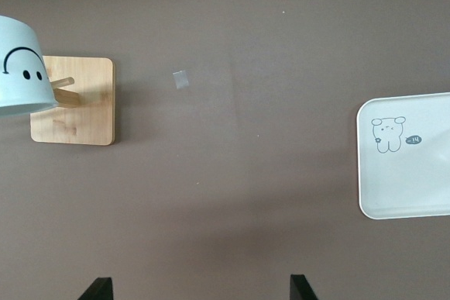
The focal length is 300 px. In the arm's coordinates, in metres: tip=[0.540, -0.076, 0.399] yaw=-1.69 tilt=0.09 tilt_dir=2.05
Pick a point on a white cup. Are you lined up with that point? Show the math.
White cup: pixel (11, 84)
Spot straight below the gripper: (233, 172)
Offset right in the image ~ -0.203 m
Offset up in the image ~ 0.130 m
Image right, in the arm's axes = (cos(yaw), sin(yaw)) = (cos(-1.69), sin(-1.69)) = (-0.119, -0.993)
Image up, in the arm's axes = (-sin(yaw), cos(yaw)) = (0.993, -0.119)
Move = offset right * image right + offset up * image up = -0.203 * (-0.119, -0.993) + 0.130 * (0.993, -0.119) = (0.153, 0.186) m
Goal = tip + move = (0.540, -0.076) + (0.153, 0.186) = (0.693, 0.110) m
Distance to move = sqrt(0.153**2 + 0.186**2) = 0.241 m
Lined up (within 0.02 m)? 0.241 >= 0.02, so no
